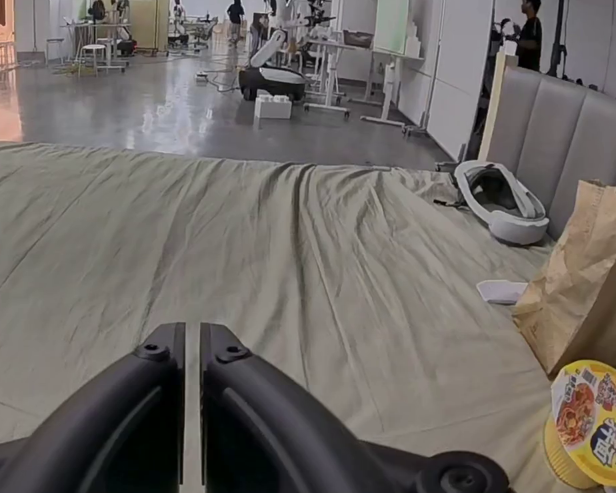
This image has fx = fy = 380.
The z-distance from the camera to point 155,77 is 456.6 centimeters.
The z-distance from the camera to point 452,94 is 285.8 centimeters.
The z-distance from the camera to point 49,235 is 52.9 centimeters.
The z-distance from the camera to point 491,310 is 59.1 centimeters.
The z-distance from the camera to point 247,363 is 8.7 centimeters.
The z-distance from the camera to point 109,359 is 37.8 centimeters.
